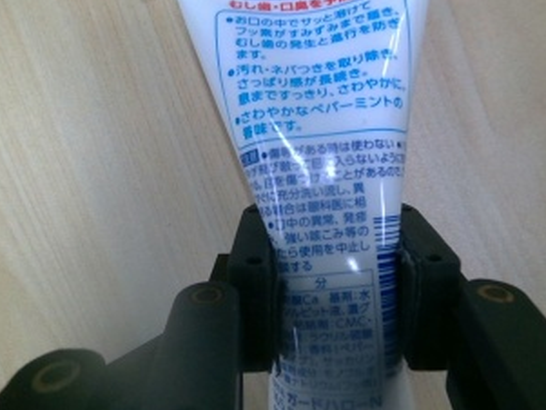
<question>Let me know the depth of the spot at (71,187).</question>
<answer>12.8cm</answer>
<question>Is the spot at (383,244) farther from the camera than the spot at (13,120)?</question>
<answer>no</answer>
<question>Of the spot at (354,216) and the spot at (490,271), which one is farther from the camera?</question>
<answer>the spot at (490,271)</answer>
